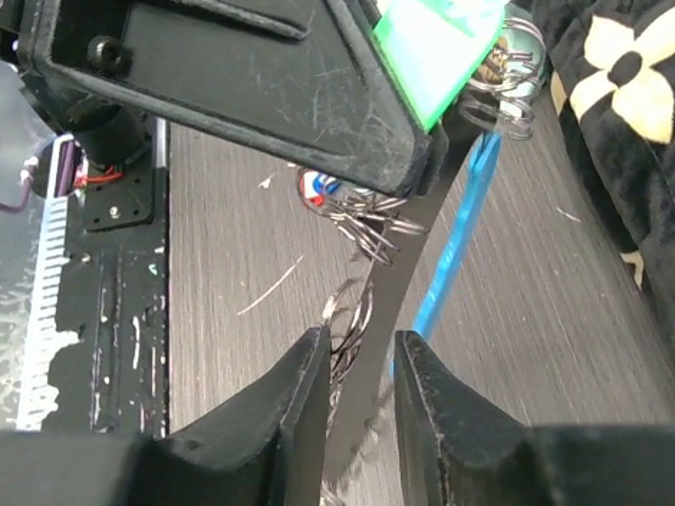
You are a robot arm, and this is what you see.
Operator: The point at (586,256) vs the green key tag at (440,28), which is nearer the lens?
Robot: green key tag at (440,28)
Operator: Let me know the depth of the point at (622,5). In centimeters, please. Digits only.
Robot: 42
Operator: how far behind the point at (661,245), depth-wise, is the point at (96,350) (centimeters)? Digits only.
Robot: 15
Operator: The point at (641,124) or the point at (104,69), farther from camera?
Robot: point at (641,124)
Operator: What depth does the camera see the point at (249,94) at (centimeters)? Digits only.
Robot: 12
